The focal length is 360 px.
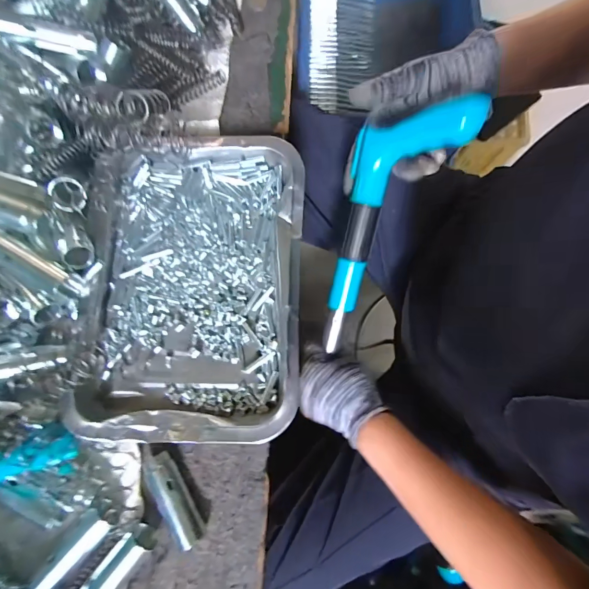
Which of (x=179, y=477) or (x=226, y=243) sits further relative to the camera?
(x=226, y=243)

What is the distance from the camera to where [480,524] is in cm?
29.2

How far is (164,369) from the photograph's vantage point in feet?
0.992

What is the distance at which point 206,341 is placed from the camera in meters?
0.307

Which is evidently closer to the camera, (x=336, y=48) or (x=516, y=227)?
(x=516, y=227)

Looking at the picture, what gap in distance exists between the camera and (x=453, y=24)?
2.410 feet

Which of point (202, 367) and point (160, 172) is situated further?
point (160, 172)

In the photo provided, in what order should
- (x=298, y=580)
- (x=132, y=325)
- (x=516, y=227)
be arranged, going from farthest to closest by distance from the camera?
(x=298, y=580) → (x=132, y=325) → (x=516, y=227)

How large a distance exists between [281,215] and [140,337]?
0.163m

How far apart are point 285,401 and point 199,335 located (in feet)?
0.318

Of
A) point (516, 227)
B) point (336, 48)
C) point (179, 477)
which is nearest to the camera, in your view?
point (516, 227)

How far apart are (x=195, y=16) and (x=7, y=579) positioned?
511 millimetres

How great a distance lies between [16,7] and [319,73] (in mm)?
536

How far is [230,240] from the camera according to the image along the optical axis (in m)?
0.324

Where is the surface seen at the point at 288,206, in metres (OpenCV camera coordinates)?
(-0.005, -0.079, 0.322)

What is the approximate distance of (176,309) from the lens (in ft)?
1.039

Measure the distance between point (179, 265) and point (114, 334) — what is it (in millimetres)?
79

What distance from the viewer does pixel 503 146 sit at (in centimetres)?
72.5

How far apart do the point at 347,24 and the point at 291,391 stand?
30.25 inches

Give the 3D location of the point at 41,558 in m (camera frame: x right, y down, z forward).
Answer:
(-0.202, 0.211, 0.285)

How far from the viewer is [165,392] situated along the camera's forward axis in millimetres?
294

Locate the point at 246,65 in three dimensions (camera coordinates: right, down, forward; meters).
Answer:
(-0.050, -0.236, 0.370)

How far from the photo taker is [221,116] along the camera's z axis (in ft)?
1.172
